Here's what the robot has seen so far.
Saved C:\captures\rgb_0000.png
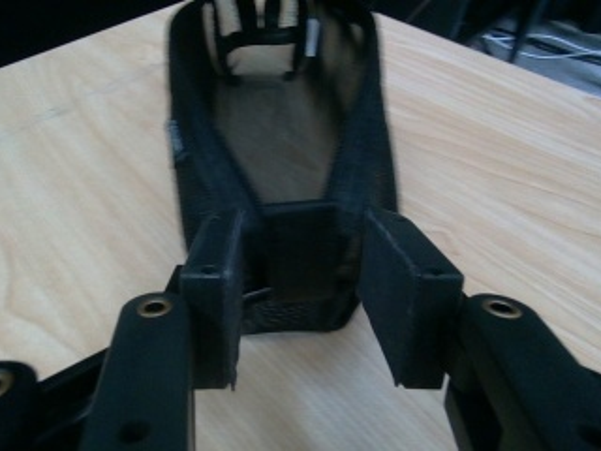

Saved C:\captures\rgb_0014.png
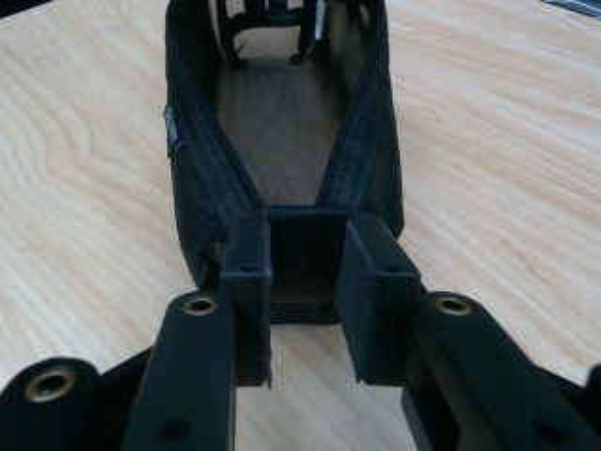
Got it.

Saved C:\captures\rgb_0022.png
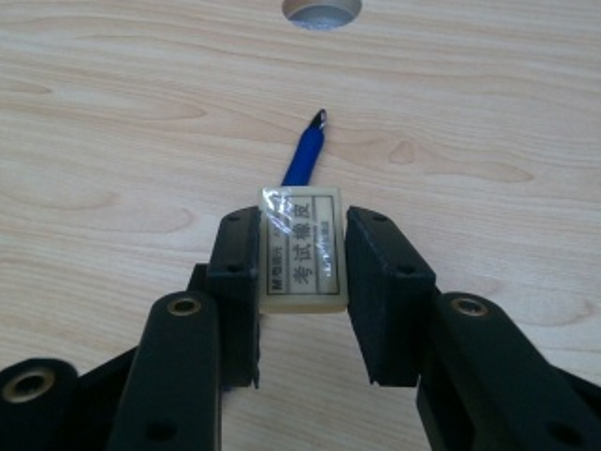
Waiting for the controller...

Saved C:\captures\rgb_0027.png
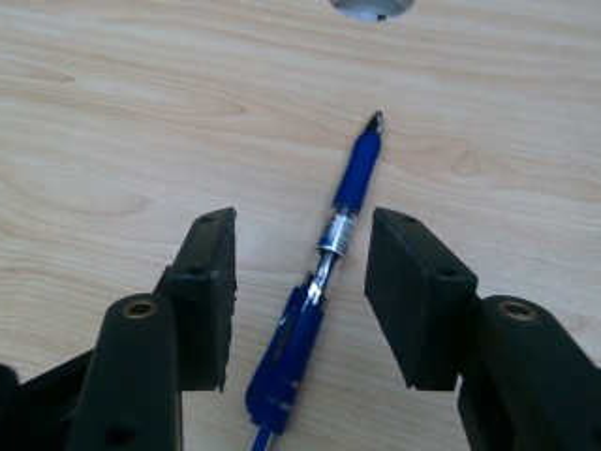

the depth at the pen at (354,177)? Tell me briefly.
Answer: The camera is 6.7 in from the pen at (354,177).
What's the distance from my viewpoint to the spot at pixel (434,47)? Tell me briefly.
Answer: I'd estimate 8.6 in.
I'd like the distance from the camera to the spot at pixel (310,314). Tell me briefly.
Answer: 5.7 in or so.
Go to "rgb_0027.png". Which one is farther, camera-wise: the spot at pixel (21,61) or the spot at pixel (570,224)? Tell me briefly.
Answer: My answer is the spot at pixel (21,61).
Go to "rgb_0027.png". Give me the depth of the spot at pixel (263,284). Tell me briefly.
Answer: Somewhere near 6.3 in.
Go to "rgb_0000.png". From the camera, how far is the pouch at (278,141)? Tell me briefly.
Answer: Its depth is about 9.3 in.
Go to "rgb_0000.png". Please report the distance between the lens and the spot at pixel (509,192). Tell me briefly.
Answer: The depth is 9.1 in.
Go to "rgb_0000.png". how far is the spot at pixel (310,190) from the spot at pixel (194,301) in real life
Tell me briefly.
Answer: That's roughly 5.8 in.
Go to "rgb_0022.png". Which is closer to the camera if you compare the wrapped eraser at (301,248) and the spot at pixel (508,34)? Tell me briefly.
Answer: I'd say the wrapped eraser at (301,248).
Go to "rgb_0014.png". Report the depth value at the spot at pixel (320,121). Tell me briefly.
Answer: Around 9.3 in.
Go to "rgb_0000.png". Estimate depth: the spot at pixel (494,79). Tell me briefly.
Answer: Close to 12.2 in.
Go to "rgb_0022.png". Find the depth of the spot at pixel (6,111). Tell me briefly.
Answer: I'd say 8.7 in.
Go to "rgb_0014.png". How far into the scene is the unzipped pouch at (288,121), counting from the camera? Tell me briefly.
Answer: Roughly 9.5 in.
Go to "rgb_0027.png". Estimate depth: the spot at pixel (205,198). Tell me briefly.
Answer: That's 7.0 in.
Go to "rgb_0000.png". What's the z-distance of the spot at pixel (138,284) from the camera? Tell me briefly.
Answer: The depth is 6.9 in.
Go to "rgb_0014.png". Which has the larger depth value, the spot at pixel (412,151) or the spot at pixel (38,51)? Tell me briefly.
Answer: The more distant is the spot at pixel (38,51).
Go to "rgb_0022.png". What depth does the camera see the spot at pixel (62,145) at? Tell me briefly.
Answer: Its depth is about 8.2 in.
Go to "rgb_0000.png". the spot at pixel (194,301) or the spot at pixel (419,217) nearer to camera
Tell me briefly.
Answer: The closer one is the spot at pixel (194,301).
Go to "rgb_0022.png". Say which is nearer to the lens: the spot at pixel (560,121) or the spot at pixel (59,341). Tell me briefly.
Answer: It's the spot at pixel (59,341).
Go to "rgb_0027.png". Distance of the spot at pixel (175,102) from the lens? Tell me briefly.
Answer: The camera is 7.9 in from the spot at pixel (175,102).
